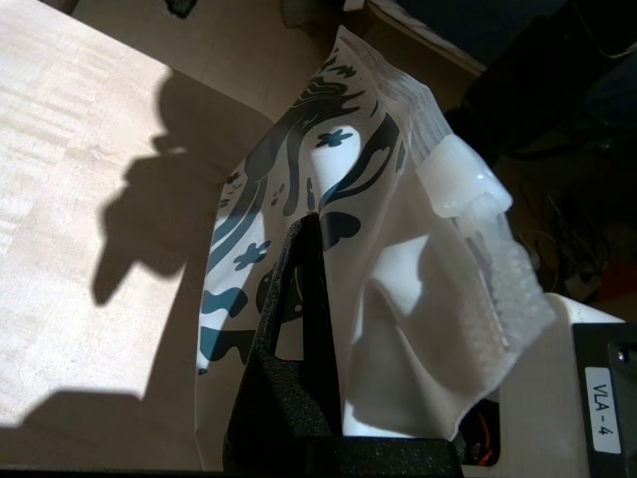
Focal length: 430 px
**Question:** How distant is the point at [478, 64] from the point at [627, 112]? (in feet) Use a full sentence.
**Answer:** The distance from the point at [627, 112] to the point at [478, 64] is 1.4 feet.

**Question:** How far does the point at [140, 427] lie from the point of view of this shot? (in feet) Use a full sentence.
**Answer:** Measured from the camera, the point at [140, 427] is 0.6 feet away.

**Question:** Is the point at [281, 56] or the point at [566, 174] the nearer one? Use a full sentence.
**Answer:** Of the point at [281, 56] and the point at [566, 174], the one in front from the camera's view is the point at [281, 56].

**Question:** From this vantage point, how far off is the point at [555, 257]? (in feet) Use a full sentence.
**Answer:** The distance from the camera to the point at [555, 257] comes out to 5.5 feet.

**Question:** What distance separates the point at [566, 174] from the point at [281, 56]? (in feet) Use a full sentence.
**Answer:** The estimated distance from the point at [281, 56] to the point at [566, 174] is 4.1 feet.

**Question:** Distance from the point at [555, 257] to the point at [140, 427]? (in feet) Use a full sentence.
**Answer:** In the real scene, the point at [140, 427] and the point at [555, 257] are separated by 5.8 feet, point to point.

**Question:** The point at [313, 21] — depth? (in feet) Use a full sentence.
**Answer:** The range from the camera to the point at [313, 21] is 4.9 feet.

**Question:** Please report the distance between the lens and the point at [478, 64]. (in feet) Use a full sentence.
**Answer:** The camera is separated from the point at [478, 64] by 4.3 feet.

